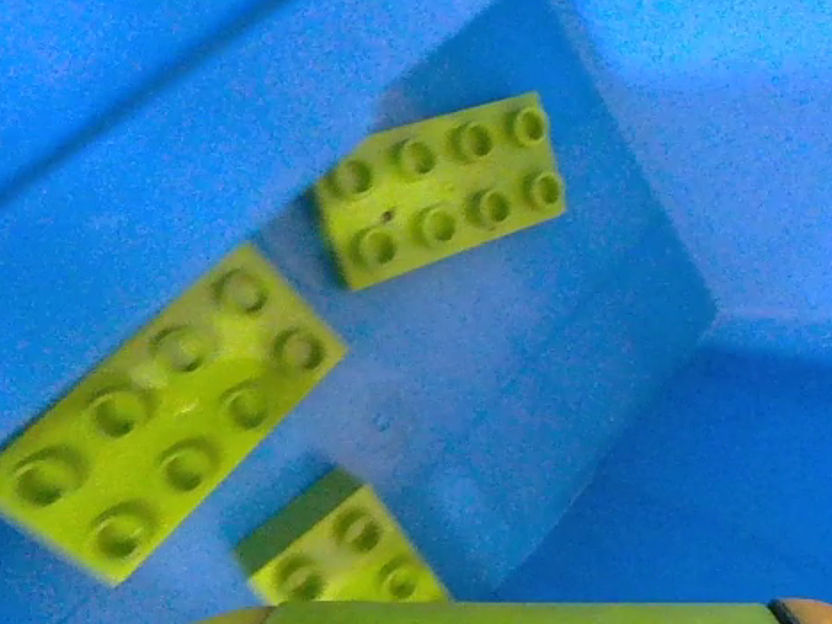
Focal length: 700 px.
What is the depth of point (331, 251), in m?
0.16
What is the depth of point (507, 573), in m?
0.20
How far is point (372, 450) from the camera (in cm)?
17.5
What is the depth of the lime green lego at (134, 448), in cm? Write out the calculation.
Actual span ≈ 6.3 cm
Edges: (39, 535), (300, 299)
Span in the image = √((300 − 39)² + (535 − 299)²) = 352 px
Distance from the camera = focal length × actual span ÷ span in the image = 700 × 6.3 ÷ 352 = 12.5 cm
